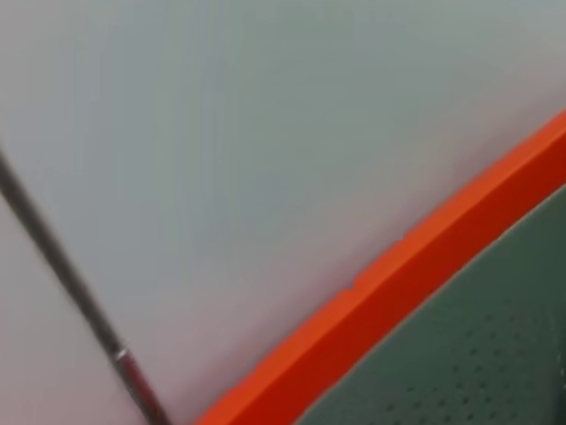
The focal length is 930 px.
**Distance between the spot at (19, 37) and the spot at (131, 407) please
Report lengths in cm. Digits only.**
12.4

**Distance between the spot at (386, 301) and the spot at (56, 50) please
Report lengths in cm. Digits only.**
13.5

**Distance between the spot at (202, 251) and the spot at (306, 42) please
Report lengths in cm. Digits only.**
7.1

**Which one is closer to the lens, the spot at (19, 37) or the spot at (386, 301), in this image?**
spot at (19, 37)

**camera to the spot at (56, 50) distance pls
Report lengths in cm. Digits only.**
23.4

